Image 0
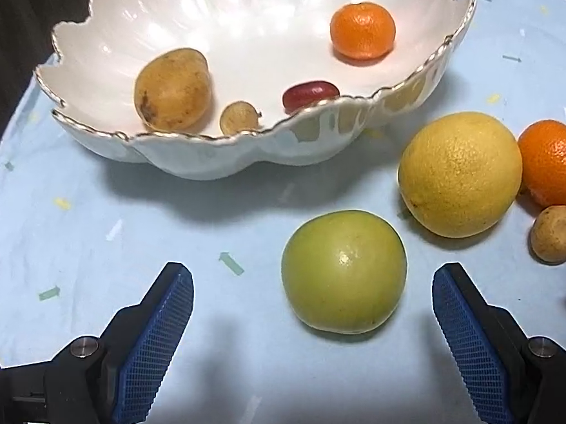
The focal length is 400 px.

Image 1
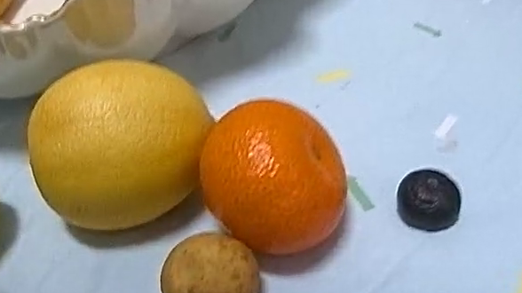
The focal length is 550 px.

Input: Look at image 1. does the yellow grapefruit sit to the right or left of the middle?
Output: Left
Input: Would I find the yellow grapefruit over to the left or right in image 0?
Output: Right
